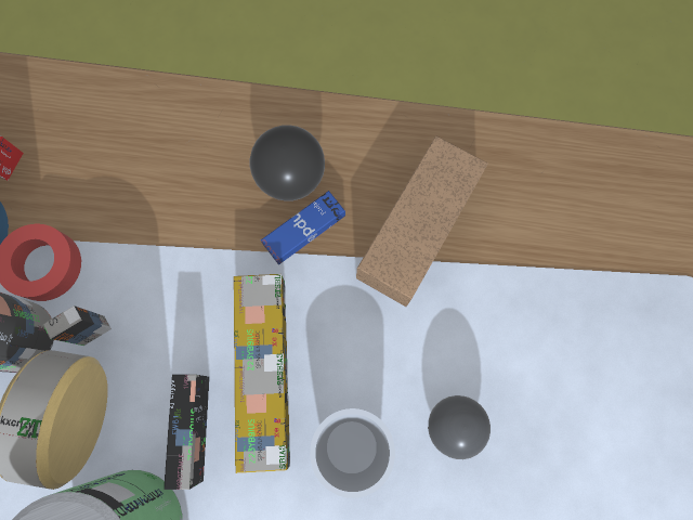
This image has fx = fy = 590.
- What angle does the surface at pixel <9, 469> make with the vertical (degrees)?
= 44
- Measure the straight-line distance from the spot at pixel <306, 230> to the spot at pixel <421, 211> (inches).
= 3.5
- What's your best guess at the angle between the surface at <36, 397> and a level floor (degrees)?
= 20
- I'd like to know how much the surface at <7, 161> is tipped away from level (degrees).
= 90
